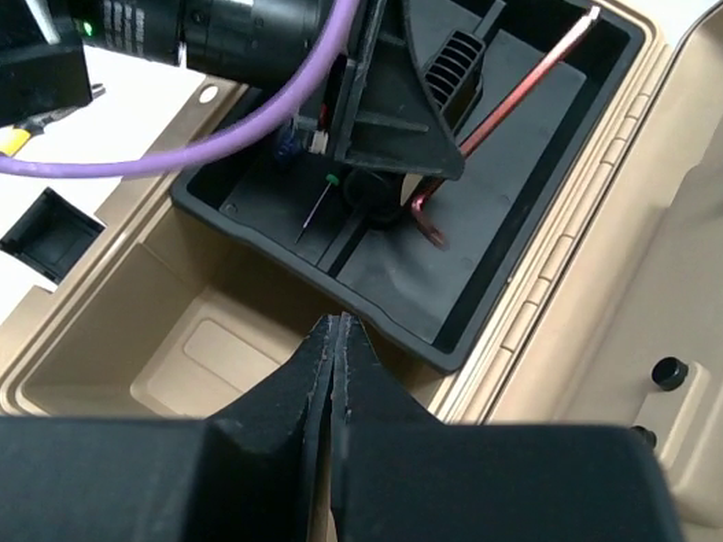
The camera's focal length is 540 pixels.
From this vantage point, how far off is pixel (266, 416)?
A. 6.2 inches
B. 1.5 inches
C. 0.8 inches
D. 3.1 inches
D
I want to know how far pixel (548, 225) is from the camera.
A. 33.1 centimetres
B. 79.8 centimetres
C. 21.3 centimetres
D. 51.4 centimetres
A
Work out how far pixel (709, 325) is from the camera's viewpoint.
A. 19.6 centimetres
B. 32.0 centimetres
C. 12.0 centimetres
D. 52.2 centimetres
A
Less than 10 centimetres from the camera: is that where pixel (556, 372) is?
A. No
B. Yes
A
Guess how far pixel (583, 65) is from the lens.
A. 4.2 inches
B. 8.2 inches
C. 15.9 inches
C
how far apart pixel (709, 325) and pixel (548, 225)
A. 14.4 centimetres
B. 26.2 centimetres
A
